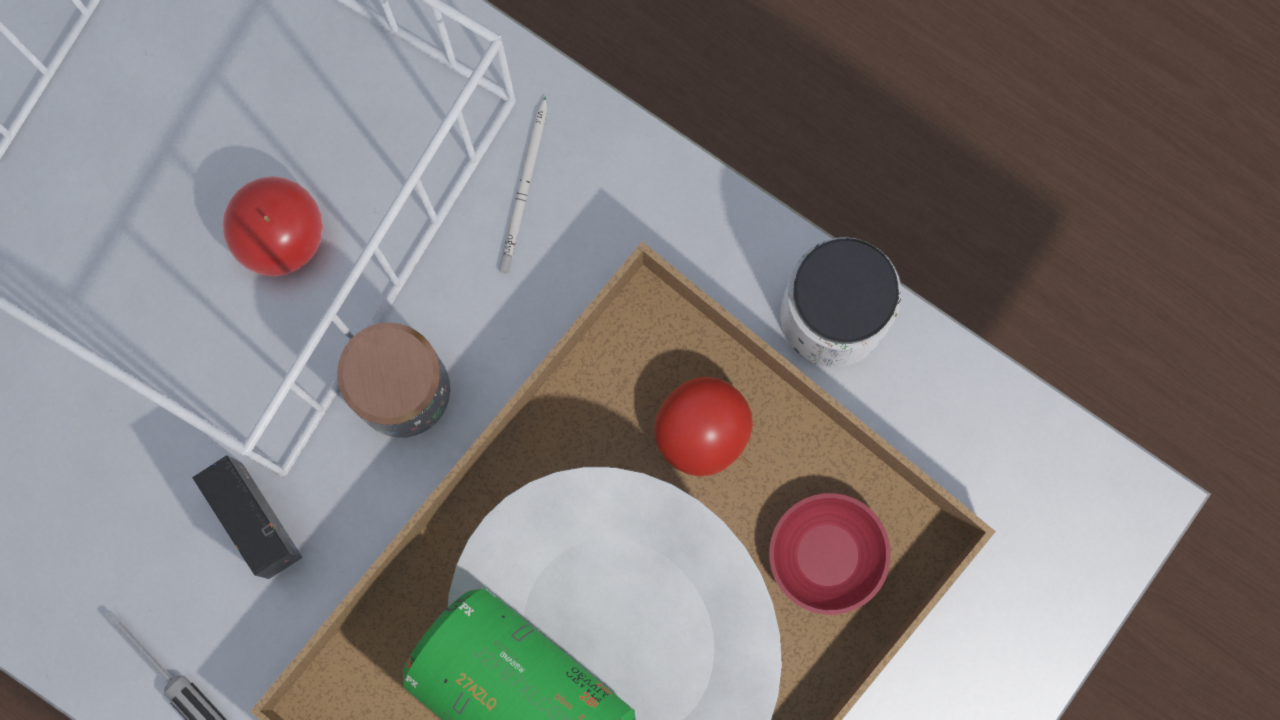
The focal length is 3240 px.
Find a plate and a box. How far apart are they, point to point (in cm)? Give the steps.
Plate: pixel (634, 591), depth: about 210.2 cm
Box: pixel (247, 517), depth: about 210.7 cm
Offset in the image plane: about 25.6 cm
Depth offset = 210.7 - 210.2 = 0.5 cm
Distance = sqrt(offset in the image plane^2 + depth offset^2) = sqrt(25.6^2 + 0.5^2) = 25.6 cm
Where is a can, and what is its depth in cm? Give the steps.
Location: (393, 380)
Opposite edges: (358, 415), (430, 344)
Size in the image = sqrt((430 - 358)^2 + (415 - 344)^2) = 101 px
Real size: about 6.5 cm
Depth = focal length * real size / size in the image = 3240 * 6.5 / 101 = 208.5 cm
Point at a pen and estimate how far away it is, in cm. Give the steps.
Location: (523, 188)
Opposite edges: (503, 272), (545, 96)
Size in the image = sqrt((545 - 503)^2 + (272 - 96)^2) = 181 px
Real size: about 12.4 cm
Depth = focal length * real size / size in the image = 3240 * 12.4 / 181 = 222.0 cm
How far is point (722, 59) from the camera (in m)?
2.887
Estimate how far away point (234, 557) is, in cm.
218.9
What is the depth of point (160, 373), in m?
2.201
